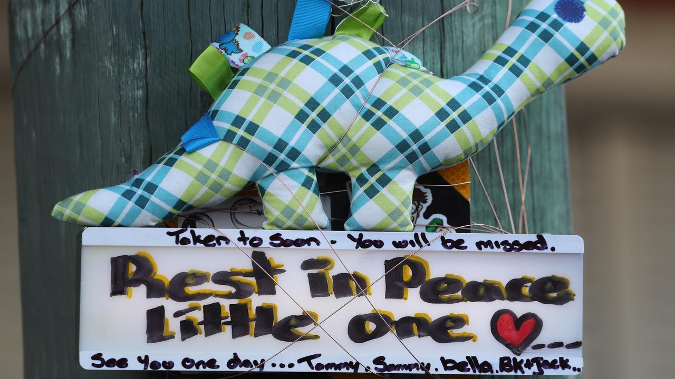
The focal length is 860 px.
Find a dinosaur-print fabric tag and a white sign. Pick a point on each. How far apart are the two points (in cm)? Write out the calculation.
Dinosaur-print fabric tag: at (240, 45), depth ≈ 44.0 cm
White sign: at (322, 288), depth ≈ 41.7 cm
Offset in the image plane ≈ 12.9 cm
Depth offset = 44.0 − 41.7 = 2.3 cm
Straight-line distance = √(offset in the image plane² + depth offset²) = √(12.9² + 2.3²) = 13.1 cm
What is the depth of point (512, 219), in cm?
50.0
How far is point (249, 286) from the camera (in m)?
0.415
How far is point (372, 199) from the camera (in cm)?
42.4
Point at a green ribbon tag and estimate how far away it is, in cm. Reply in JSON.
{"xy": [211, 71], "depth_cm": 43.6}
